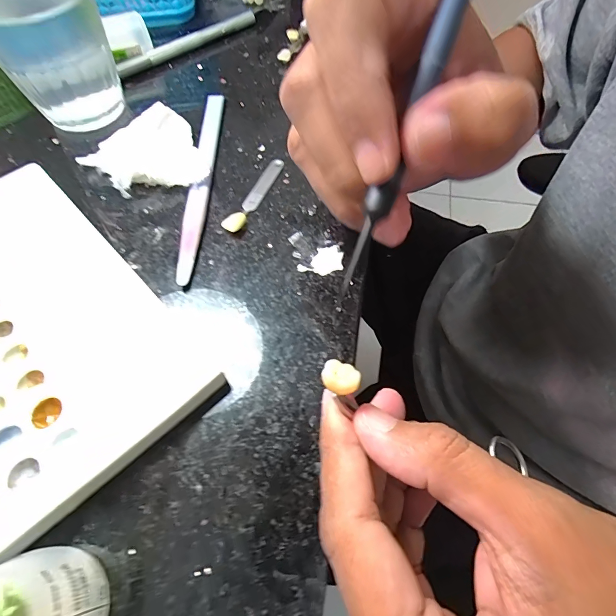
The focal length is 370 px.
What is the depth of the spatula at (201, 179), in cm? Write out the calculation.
Edge pixels: (219, 94), (180, 286)
Actual size ~ 10.2 cm
Size in pixels = sqrt((219 - 180)**2 + (286 - 94)**2) = 196 px
Depth = focal length * actual size / size in pixels = 370 * 10.2 / 196 = 19.3 cm
